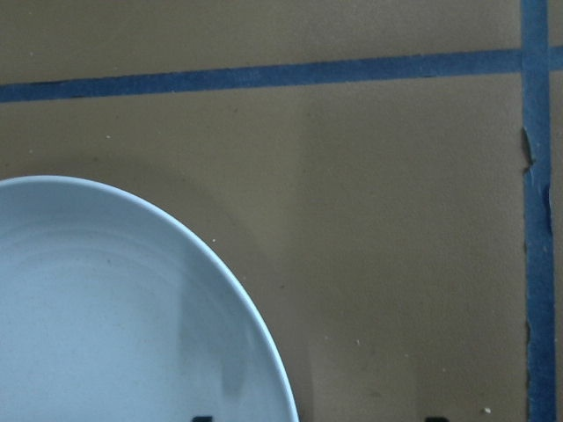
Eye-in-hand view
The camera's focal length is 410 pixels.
the point at x=483, y=126 depth from viewpoint	17 centimetres
camera depth of the point at x=55, y=29	21 centimetres
measured depth of the point at x=10, y=23	22 centimetres
the point at x=189, y=159 distance from lens	19 centimetres
the point at x=10, y=23 → the point at x=55, y=29 length	3 centimetres
range to the point at x=306, y=141	18 centimetres
dist the point at x=483, y=126 to the point at x=62, y=382	22 centimetres
the point at x=116, y=277 depth value	19 centimetres
